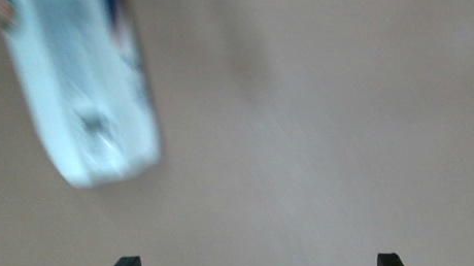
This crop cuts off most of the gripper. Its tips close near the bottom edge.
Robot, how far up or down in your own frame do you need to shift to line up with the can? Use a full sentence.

From the hand camera's perspective, the can is offset from the gripper centerline by 10.1 centimeters up.

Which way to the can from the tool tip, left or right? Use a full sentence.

The can lies to the gripper's left.

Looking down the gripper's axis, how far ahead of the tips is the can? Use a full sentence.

Measured along the approach axis, the fingertips are short of the can by 9.4 centimeters.

